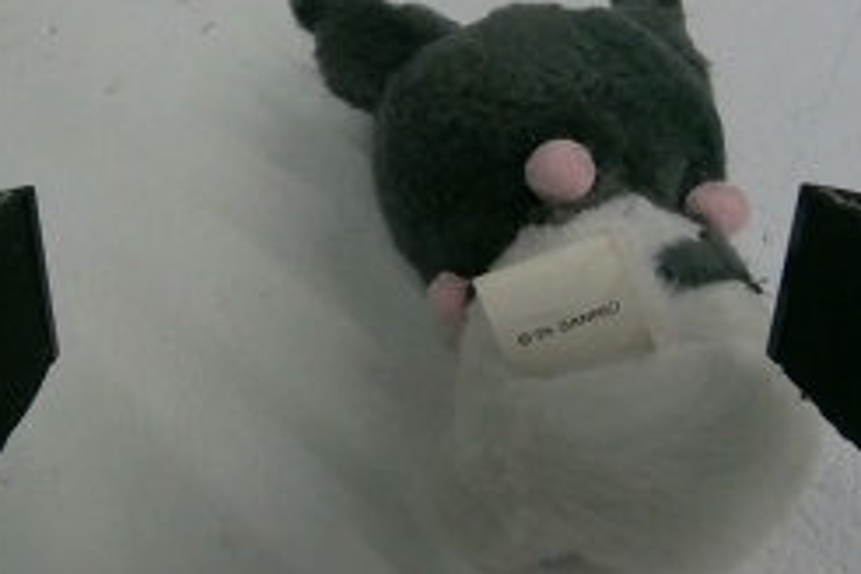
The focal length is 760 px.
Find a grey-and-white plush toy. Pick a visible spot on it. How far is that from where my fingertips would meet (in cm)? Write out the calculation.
Where the fingertips would meet: at (388, 229), depth ≈ 11.2 cm
Grey-and-white plush toy: at (624, 460), depth ≈ 9.2 cm
Forward = object depth − fingertip depth = 9.2 − 11.2 = -2.0 cm
Right of the fingertips ≈ 2.7 cm
Down from the fingertips ≈ 2.7 cm
Total distance = √(forward² + right² + down²) = √((-2.0)² + 2.7² + 2.7²) = 4.3 cm
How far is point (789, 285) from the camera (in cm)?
9.0
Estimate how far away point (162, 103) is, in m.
0.197
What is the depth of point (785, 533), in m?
0.130
